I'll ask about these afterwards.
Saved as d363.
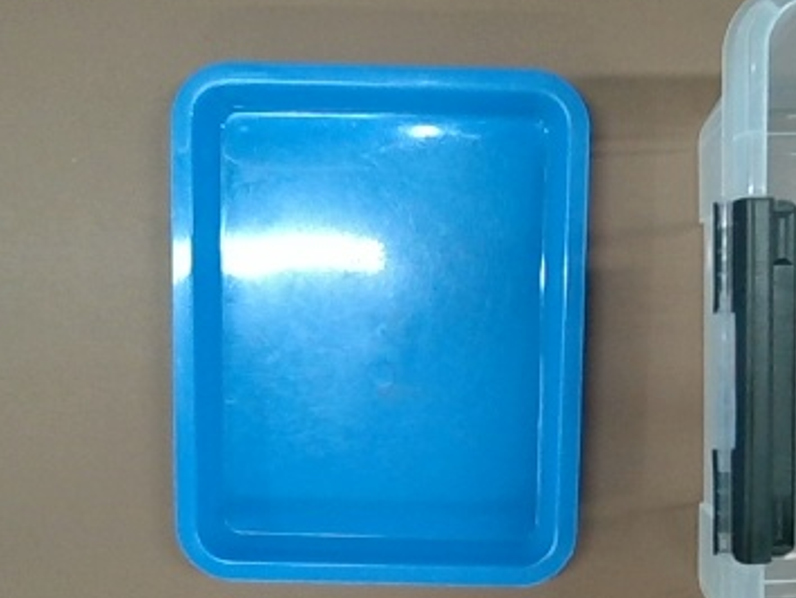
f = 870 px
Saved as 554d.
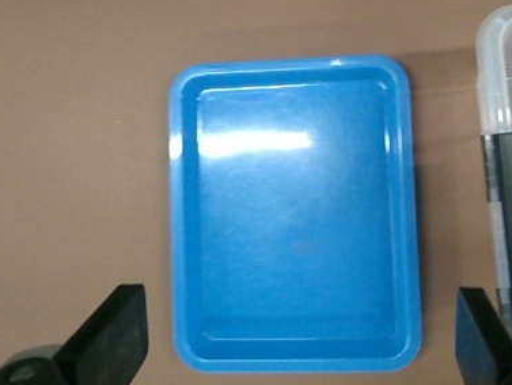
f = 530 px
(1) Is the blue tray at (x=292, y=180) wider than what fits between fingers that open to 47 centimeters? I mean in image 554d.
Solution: Nope
